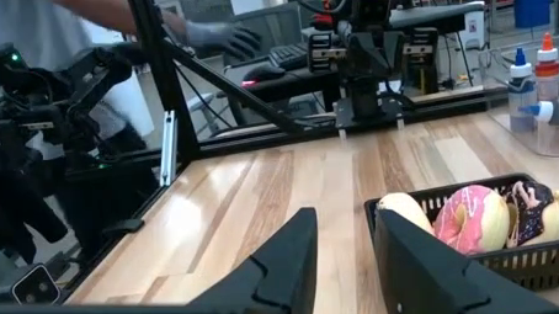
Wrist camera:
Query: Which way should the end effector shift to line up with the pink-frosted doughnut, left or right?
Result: right
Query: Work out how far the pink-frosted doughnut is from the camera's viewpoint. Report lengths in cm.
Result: 31.3
